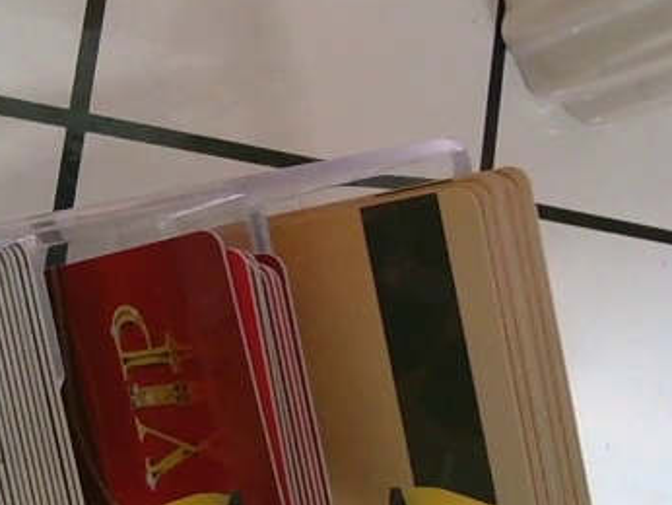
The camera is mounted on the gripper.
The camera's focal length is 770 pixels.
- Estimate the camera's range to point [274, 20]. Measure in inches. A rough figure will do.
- about 7 in
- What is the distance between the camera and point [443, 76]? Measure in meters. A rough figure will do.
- about 0.19 m
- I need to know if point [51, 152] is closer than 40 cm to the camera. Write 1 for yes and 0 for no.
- 1
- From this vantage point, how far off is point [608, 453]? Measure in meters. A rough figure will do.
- about 0.21 m
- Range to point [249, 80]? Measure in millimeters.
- about 174 mm
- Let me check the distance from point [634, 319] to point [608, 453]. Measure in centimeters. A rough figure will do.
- about 4 cm
